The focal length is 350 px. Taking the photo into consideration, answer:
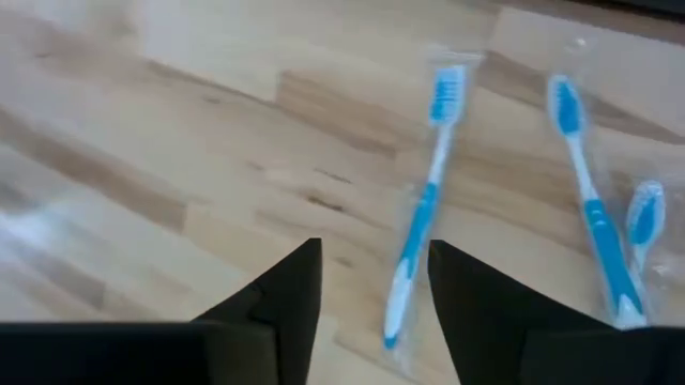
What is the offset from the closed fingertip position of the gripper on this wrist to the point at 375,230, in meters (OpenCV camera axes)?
(0.011, 0.006, 0.119)

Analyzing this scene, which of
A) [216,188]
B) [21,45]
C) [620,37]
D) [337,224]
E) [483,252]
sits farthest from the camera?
[21,45]

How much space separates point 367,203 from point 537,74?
119 mm

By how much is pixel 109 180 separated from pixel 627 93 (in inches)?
14.82

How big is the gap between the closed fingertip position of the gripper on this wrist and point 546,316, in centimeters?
5.5

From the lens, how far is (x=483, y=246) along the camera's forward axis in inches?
8.11

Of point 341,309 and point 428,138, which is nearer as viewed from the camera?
point 428,138

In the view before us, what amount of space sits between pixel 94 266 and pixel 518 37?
407 mm

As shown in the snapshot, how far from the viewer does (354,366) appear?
0.257m

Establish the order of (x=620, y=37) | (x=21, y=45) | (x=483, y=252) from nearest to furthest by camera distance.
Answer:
1. (x=620, y=37)
2. (x=483, y=252)
3. (x=21, y=45)

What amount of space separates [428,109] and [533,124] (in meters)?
0.056

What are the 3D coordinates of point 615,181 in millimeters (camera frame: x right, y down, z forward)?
(140, -6, 176)

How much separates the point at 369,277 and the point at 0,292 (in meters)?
0.473

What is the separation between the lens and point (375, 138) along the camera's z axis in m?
0.215

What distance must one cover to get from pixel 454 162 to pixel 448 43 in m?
0.066

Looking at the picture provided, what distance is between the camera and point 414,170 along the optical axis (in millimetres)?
211

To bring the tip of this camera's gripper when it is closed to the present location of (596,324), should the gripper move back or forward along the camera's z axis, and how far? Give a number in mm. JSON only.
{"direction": "back", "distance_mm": 51}

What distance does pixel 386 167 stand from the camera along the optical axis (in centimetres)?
21.7

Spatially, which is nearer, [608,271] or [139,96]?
[608,271]

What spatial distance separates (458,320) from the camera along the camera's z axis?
0.270ft

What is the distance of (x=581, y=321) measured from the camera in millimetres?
59

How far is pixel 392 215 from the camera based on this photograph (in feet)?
0.729

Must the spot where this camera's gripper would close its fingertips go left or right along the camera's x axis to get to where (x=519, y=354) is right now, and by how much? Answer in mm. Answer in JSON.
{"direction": "right", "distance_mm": 20}

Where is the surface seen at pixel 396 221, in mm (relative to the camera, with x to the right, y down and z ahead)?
(34, 18, 222)

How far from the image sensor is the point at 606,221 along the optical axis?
6.90 inches

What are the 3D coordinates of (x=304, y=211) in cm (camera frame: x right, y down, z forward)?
(-2.7, 1.2, 24.4)

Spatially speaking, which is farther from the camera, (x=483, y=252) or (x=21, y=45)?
(x=21, y=45)
